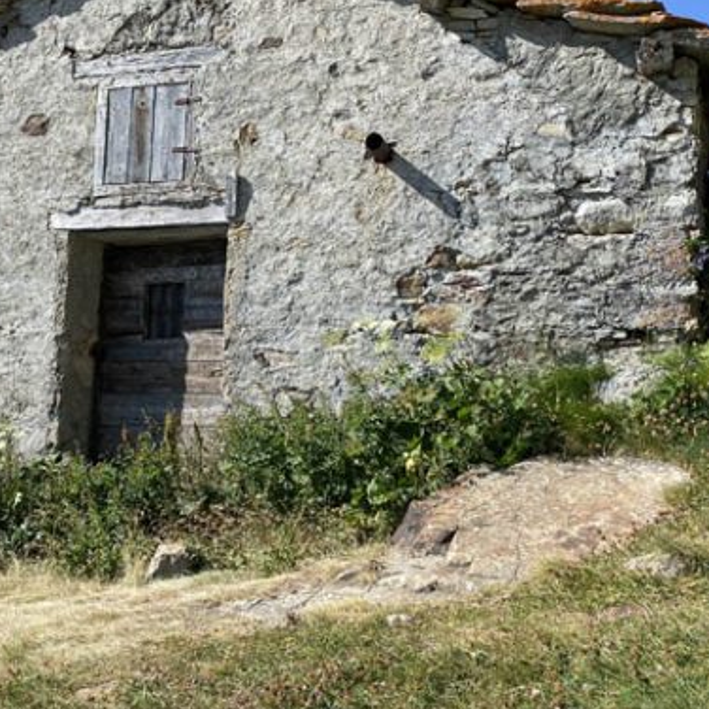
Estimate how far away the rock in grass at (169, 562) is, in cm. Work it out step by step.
Edges: (147, 563), (194, 563)
True span ≈ 26.7 cm
Span in pixels = 194 - 147 = 47 px
Focal length ≈ 1170 px
Distance from the camera = focal length × true span / span in pixels = 1170 × 26.7 / 47 = 664.7 cm
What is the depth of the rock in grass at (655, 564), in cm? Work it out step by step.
Edges: (624, 560), (685, 571)
True span ≈ 24.6 cm
Span in pixels = √((685 - 624)² + (571 - 560)²) = 62 px
Distance from the camera = focal length × true span / span in pixels = 1170 × 24.6 / 62 = 464.2 cm
